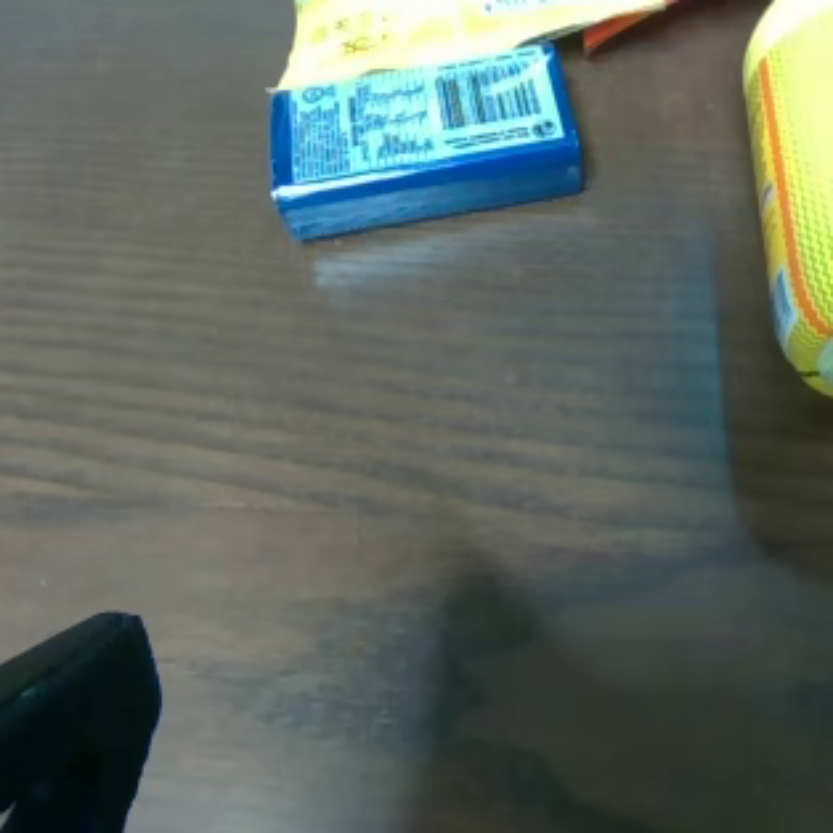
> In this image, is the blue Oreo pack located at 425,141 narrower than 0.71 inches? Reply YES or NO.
NO.
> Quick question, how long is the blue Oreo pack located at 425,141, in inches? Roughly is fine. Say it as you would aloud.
Three inches.
